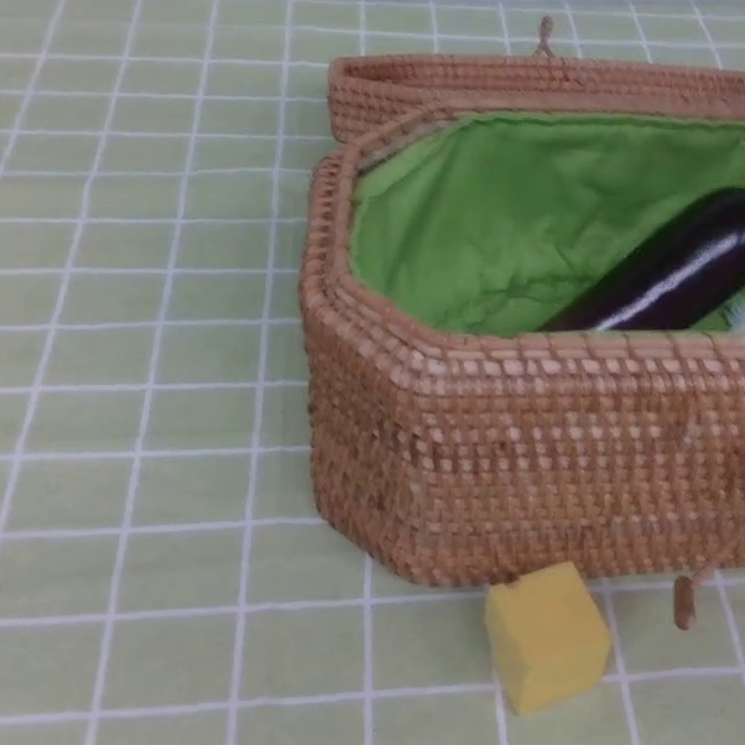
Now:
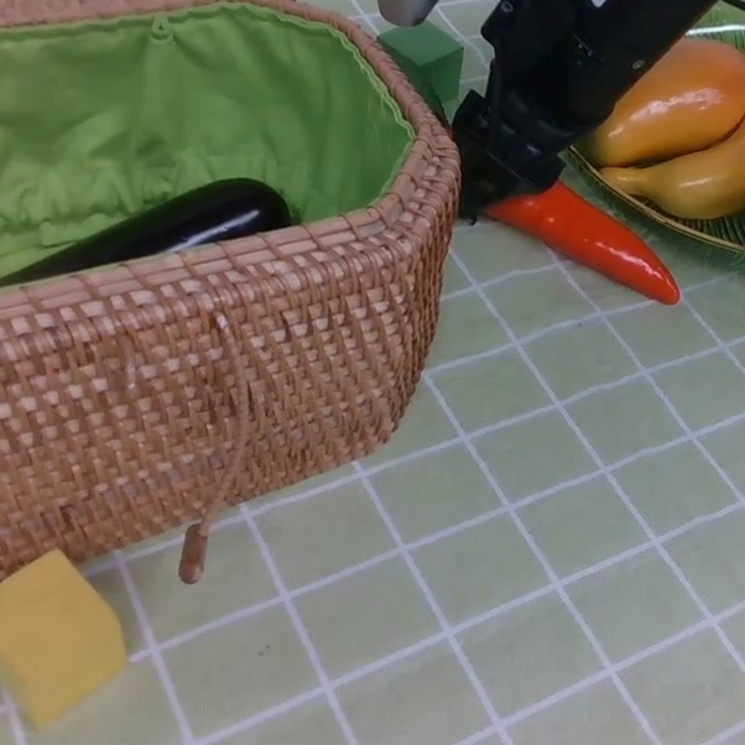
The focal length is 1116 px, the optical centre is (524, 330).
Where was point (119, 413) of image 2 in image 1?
[659, 460]
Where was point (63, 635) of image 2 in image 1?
[565, 638]
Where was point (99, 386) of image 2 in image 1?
[654, 433]
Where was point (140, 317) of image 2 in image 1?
[708, 382]
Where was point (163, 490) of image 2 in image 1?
[662, 537]
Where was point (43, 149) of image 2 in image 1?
[620, 218]
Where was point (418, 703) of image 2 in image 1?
out of view
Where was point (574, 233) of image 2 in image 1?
out of view
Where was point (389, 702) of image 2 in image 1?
out of view
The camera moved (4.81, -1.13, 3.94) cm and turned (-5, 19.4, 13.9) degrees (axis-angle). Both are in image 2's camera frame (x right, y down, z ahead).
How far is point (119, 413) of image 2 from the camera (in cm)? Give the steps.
In image 1: (659, 460)
Lens distortion: small
With the camera's turn undone = (659, 460) rotated by (5, -19.4, -13.9) degrees = (296, 373)
Parallax in x = 296 - 119 = 177 px
Pixels from centre = 296 - 524 = -228 px
Depth = (focal length · move right - pixels from centre · move ahead) / parallax = (1116 · 4.81 - (-228) · 3.94) / 177 = (5367.96 - (-898.32)) / 177 = 6266.28 / 177 = 35.4 cm
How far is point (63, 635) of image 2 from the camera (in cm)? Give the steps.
In image 1: (565, 638)
Lens distortion: small
With the camera's turn undone = (565, 638) rotated by (5, -19.4, -13.9) degrees = (247, 572)
Parallax in x = 247 - 63 = 184 px
Pixels from centre = 247 - 524 = -277 px
Depth = (focal length · move right - pixels from centre · move ahead) / parallax = (1116 · 4.81 - (-277) · 3.94) / 184 = (5367.96 - (-1091.38)) / 184 = 6459.34 / 184 = 35.1 cm
